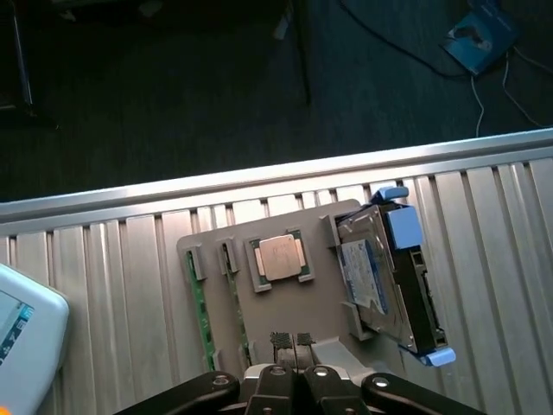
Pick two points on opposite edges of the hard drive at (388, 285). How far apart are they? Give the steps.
True size ≈ 10.8 cm
Edge pixels: (369, 200), (403, 348)
Apparent size = √((403 − 369)² + (348 − 200)²) = 152 px
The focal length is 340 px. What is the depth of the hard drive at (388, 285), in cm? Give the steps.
Distance = focal length × true size ÷ apparent size = 340 × 10.8 ÷ 152 = 24.2 cm
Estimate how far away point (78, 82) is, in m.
1.29
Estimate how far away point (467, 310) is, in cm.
38.1
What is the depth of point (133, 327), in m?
0.36
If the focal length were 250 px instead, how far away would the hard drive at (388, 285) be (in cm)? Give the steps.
Distance = focal length × true size ÷ apparent size = 250 × 10.8 ÷ 152 = 17.8 cm
